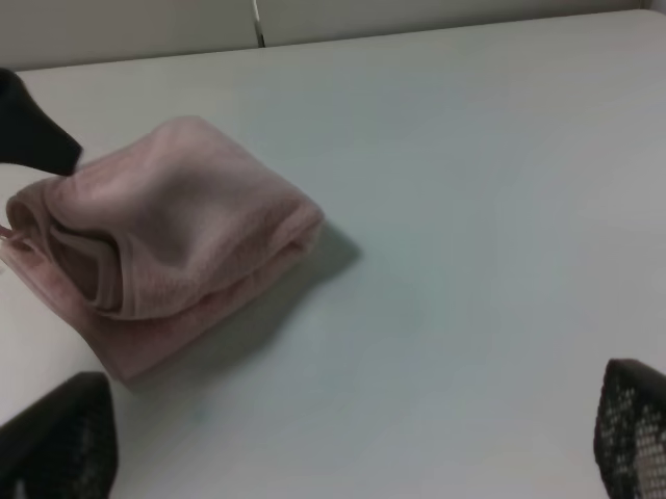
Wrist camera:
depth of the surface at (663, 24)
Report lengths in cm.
roughly 61.7 cm
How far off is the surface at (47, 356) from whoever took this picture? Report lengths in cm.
roughly 44.3 cm
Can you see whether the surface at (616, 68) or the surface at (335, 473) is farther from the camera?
the surface at (616, 68)
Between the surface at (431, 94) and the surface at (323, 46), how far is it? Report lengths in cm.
roughly 13.8 cm
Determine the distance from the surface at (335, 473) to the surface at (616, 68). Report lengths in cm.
roughly 44.8 cm
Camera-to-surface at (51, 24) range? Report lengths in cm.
roughly 62.4 cm
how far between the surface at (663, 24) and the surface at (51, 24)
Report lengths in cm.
roughly 60.0 cm
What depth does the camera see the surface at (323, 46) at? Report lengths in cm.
roughly 65.0 cm
